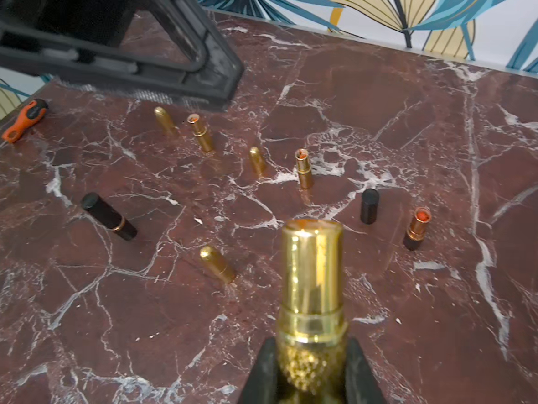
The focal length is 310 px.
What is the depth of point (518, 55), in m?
0.507
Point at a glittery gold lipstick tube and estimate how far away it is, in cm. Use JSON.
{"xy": [310, 329], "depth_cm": 7.5}
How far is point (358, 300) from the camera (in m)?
0.333
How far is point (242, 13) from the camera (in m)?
0.690
